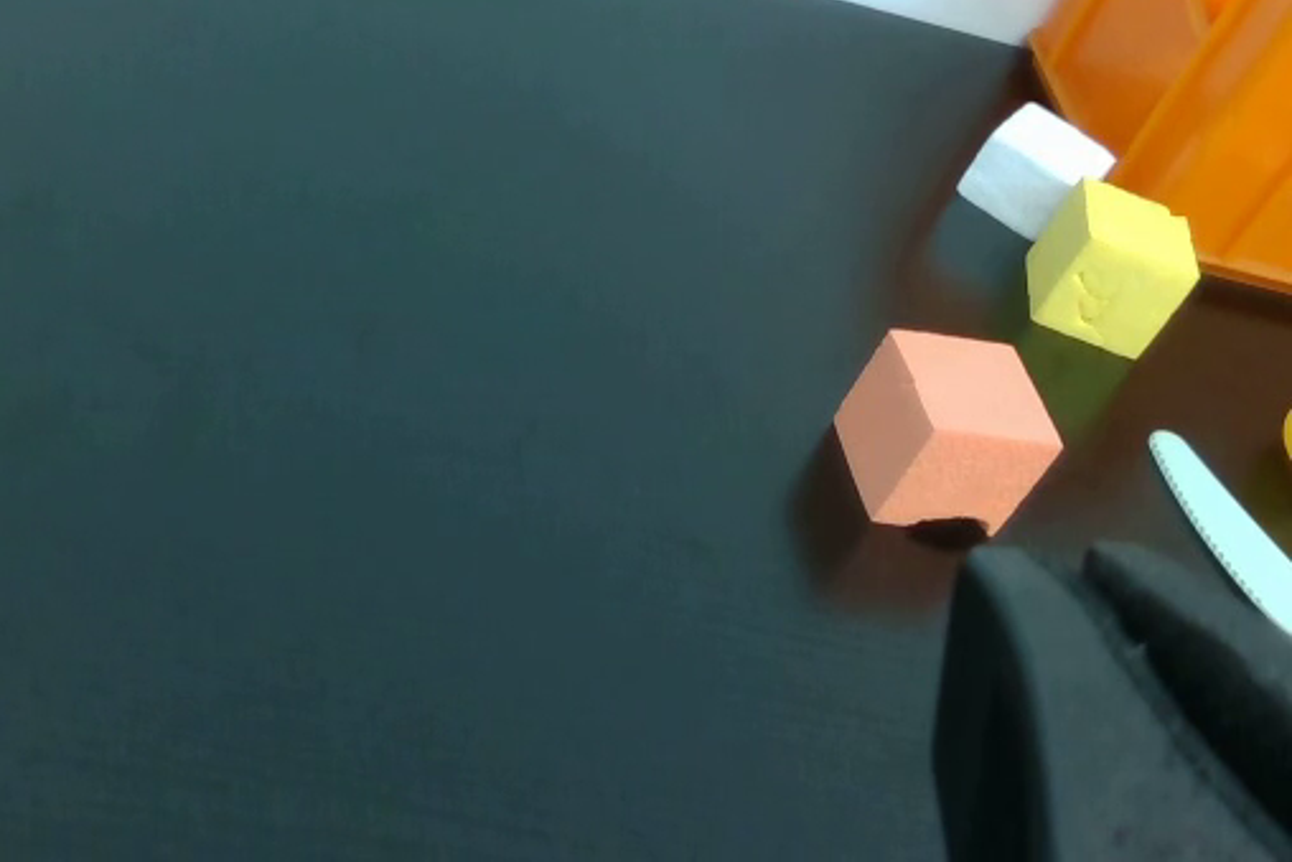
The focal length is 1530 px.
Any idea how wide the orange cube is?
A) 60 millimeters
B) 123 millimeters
A) 60 millimeters
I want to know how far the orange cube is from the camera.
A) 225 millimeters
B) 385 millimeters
B) 385 millimeters
